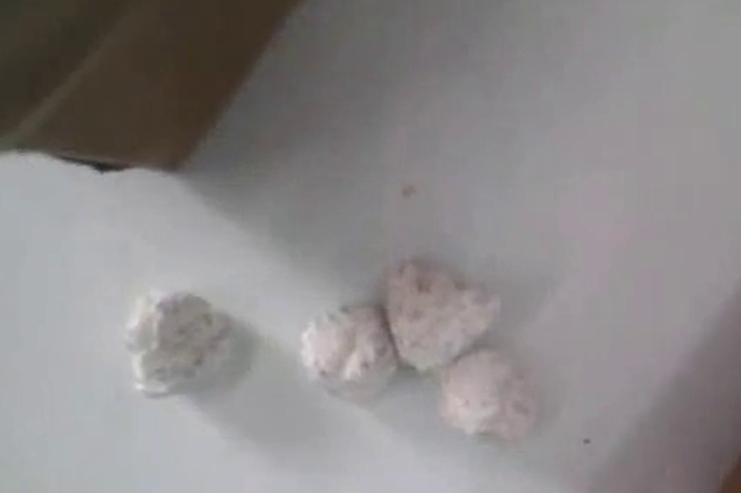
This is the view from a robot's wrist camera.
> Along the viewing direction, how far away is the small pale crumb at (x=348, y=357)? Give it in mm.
around 159 millimetres
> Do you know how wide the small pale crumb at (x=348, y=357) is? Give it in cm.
around 1.7 centimetres
